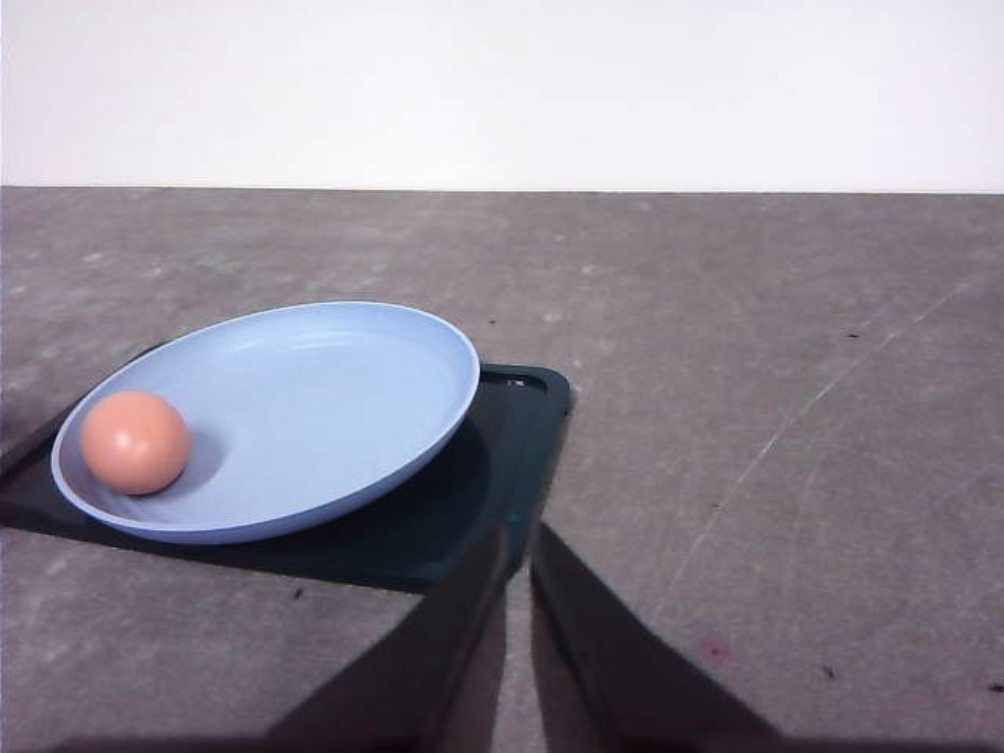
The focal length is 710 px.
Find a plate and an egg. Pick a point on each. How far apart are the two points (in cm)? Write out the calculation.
Plate: pixel (311, 403), depth ≈ 38.3 cm
Egg: pixel (134, 435), depth ≈ 30.8 cm
Difference across the image ≈ 5.5 cm
Depth difference = 38.3 - 30.8 = 7.5 cm
Straight-line distance = √(difference across the image² + depth difference²) = √(5.5² + 7.5²) = 9.3 cm
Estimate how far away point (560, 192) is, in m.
0.719
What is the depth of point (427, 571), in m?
0.280
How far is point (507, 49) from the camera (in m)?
0.663
